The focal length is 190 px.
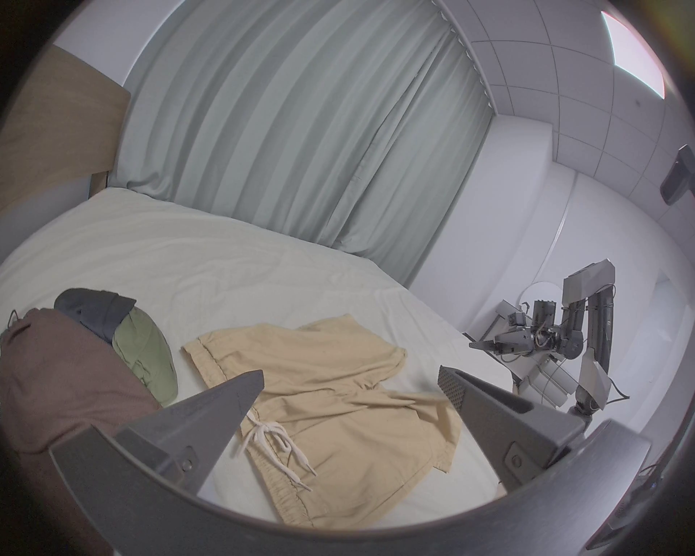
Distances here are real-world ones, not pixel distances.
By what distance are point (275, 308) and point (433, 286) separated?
2101 mm

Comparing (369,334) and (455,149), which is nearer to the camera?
(369,334)

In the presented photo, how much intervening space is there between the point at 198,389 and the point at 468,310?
8.123 ft

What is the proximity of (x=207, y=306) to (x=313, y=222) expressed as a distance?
3.516ft

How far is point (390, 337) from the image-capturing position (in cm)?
59.6

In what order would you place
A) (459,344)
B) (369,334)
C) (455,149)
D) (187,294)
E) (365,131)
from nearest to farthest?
(187,294), (369,334), (459,344), (365,131), (455,149)

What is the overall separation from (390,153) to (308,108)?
2.258 ft

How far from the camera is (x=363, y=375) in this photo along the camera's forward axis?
1.201 ft

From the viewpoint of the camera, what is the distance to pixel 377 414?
0.30 m

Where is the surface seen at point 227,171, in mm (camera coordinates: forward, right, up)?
(800, -630, 564)

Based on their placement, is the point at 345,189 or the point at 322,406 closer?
the point at 322,406

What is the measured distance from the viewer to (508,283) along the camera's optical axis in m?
1.83

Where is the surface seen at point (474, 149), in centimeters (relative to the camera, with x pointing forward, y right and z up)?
(167.0, 148.6, 151.7)

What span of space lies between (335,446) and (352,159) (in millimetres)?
1424

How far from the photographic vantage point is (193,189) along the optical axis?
755 millimetres

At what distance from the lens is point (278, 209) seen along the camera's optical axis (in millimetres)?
1094

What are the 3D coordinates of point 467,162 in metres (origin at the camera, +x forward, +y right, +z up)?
(1.718, 1.374, 1.334)

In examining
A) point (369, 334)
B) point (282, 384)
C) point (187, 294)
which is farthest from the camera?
point (369, 334)

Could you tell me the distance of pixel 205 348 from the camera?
23.0cm

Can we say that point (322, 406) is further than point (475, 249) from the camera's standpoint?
No

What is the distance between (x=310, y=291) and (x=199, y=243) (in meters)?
0.42

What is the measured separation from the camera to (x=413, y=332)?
719mm

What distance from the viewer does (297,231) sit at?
1268mm
